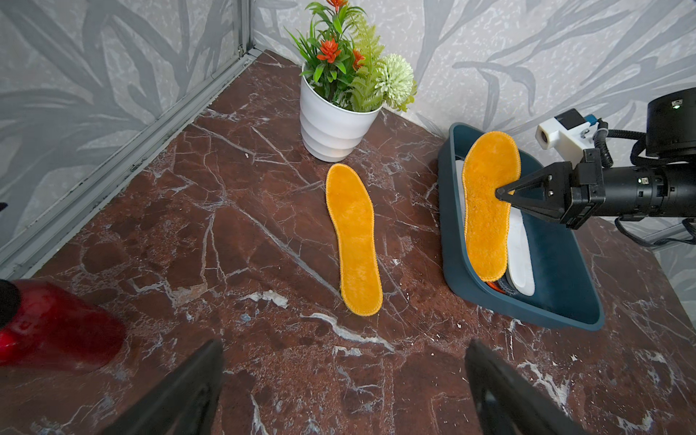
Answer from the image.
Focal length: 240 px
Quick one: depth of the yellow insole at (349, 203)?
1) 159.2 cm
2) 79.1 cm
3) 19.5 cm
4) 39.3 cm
4)
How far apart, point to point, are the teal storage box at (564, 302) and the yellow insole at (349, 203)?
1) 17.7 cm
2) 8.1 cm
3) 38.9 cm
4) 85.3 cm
3)
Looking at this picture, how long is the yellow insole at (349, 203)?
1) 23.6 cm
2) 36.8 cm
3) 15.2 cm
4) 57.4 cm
1)
